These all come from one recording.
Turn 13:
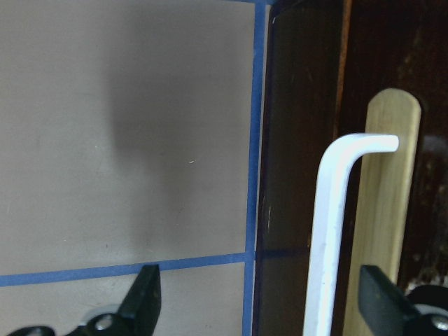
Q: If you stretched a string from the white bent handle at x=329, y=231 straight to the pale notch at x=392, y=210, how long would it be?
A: 3.3 cm.
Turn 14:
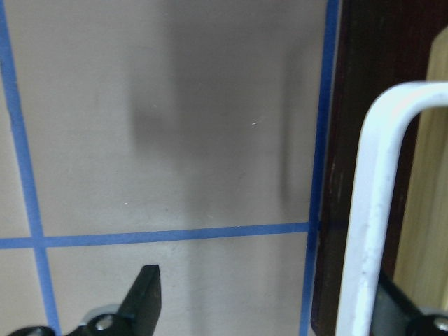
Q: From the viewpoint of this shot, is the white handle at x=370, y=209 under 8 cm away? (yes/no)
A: No.
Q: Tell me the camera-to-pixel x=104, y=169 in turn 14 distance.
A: 26.7 cm.
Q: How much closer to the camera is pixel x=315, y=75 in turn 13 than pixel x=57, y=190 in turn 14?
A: 4.6 cm.
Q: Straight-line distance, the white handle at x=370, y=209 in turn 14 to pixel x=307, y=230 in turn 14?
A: 18.4 cm.
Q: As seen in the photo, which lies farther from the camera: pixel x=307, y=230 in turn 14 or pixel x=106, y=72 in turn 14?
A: Pixel x=307, y=230 in turn 14.
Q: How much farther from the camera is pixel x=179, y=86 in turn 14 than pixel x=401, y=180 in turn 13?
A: 10.9 cm.
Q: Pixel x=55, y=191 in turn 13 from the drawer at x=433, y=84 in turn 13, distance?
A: 27.5 cm.
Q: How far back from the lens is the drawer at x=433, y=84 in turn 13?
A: 14.0 cm.
